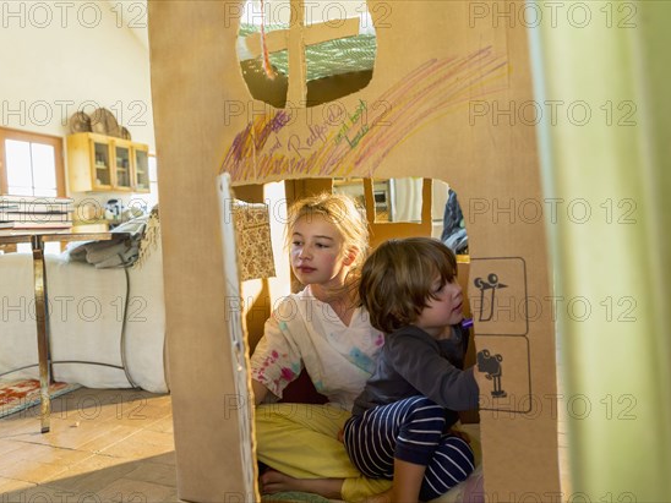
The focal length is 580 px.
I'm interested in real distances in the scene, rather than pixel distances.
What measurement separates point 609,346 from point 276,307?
0.86m

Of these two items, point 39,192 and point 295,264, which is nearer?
point 295,264

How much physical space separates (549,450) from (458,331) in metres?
0.52

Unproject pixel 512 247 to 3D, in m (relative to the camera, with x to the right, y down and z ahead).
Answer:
(0.20, 0.00, 0.64)

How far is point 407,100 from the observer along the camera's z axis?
26.4 inches

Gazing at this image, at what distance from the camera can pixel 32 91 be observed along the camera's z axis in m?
5.04

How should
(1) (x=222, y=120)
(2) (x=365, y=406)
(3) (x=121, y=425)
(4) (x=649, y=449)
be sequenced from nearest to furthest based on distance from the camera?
(4) (x=649, y=449), (1) (x=222, y=120), (2) (x=365, y=406), (3) (x=121, y=425)

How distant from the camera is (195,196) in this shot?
781 millimetres

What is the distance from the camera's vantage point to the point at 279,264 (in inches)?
57.1

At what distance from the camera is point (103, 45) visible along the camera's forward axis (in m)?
5.83

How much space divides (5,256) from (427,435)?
202 cm

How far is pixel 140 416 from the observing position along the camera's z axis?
5.74 ft

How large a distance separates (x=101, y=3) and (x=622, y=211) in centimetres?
639

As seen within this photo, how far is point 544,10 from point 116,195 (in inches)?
232

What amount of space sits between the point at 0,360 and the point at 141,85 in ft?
15.1

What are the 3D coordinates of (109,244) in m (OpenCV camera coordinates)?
(-0.80, -0.03, 2.06)

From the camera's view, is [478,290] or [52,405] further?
[52,405]

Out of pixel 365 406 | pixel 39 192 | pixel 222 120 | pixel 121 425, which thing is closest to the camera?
pixel 222 120

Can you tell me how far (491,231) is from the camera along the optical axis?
0.64 metres

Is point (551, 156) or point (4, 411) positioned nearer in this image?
point (551, 156)

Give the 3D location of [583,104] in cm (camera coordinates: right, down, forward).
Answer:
(27, -16, 61)

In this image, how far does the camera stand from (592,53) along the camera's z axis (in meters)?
0.60

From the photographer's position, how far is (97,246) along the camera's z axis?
6.76 ft
